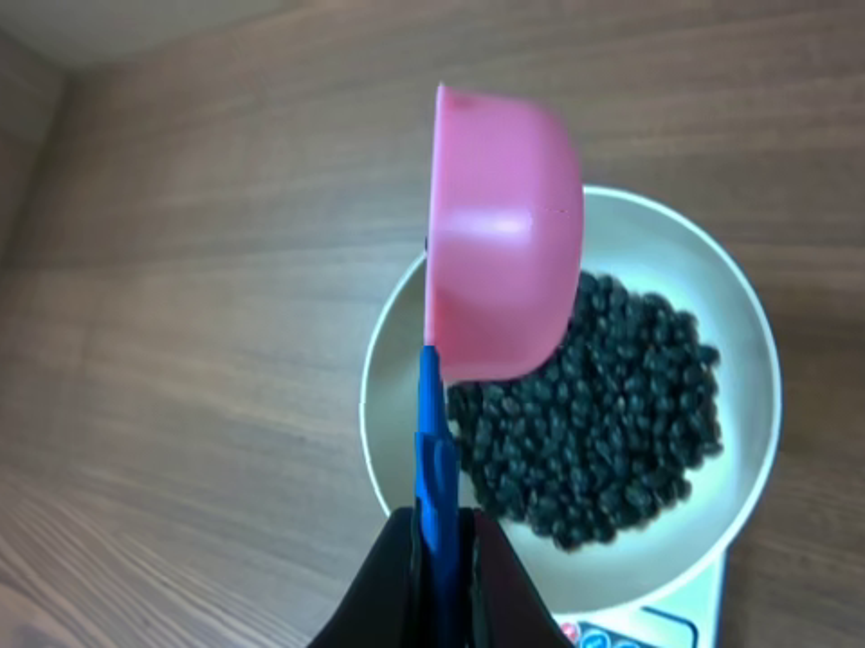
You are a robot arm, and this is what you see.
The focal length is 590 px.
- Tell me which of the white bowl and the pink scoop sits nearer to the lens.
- Should be the pink scoop.
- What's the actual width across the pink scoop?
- Probably around 3 cm.
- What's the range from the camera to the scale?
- Roughly 25 cm.
